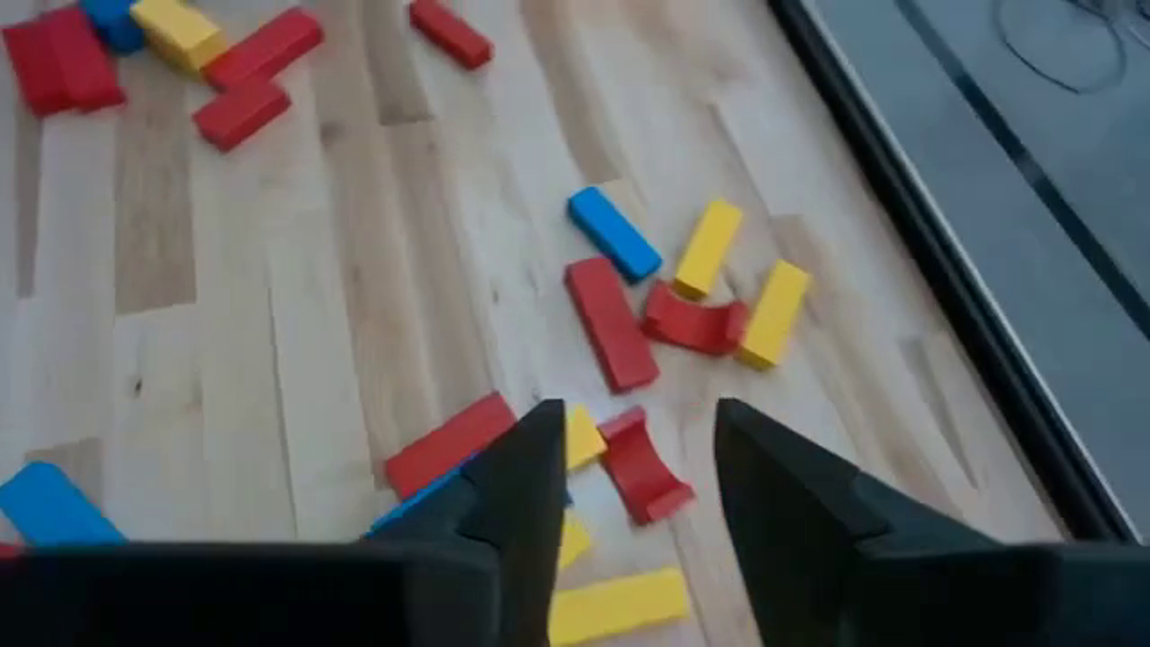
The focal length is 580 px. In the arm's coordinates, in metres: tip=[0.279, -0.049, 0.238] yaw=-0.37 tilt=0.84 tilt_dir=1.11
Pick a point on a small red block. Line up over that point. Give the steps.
Small red block: pixel (644, 466)
Going straight down, the gripper lands at: (564, 554)
Gap right in the image ≈ 0.047 m
Gap up in the image ≈ 0.049 m
Image right, in the arm's axes = (cos(yaw), sin(yaw)) = (cos(-0.37), sin(-0.37)) = (0.932, -0.362)
Image up, in the arm's axes = (-sin(yaw), cos(yaw)) = (0.362, 0.932)
Move = gap right * image right + gap up * image up = 0.047 * (0.932, -0.362) + 0.049 * (0.362, 0.932) = (0.062, 0.029) m
Target = tip + move = (0.279, -0.049) + (0.062, 0.029) = (0.341, -0.020) m
Distance to move = sqrt(0.062^2 + 0.029^2) = 0.068 m
Lined up already (within 0.02 m)? 0.068 >= 0.02, so no
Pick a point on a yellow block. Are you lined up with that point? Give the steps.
Yellow block: pixel (619, 606)
Going straight down, the gripper lands at: (564, 554)
Gap right in the image ≈ 0.029 m
Gap up in the image ≈ -0.025 m
Image right, in the arm's axes = (cos(yaw), sin(yaw)) = (cos(-0.37), sin(-0.37)) = (0.932, -0.362)
Image up, in the arm's axes = (-sin(yaw), cos(yaw)) = (0.362, 0.932)
Move = gap right * image right + gap up * image up = 0.029 * (0.932, -0.362) + (-0.025) * (0.362, 0.932) = (0.018, -0.034) m
Target = tip + move = (0.279, -0.049) + (0.018, -0.034) = (0.297, -0.083) m
Distance to move = sqrt(0.018^2 + (-0.034)^2) = 0.038 m
Lined up (within 0.02 m)? 0.038 >= 0.02, so no
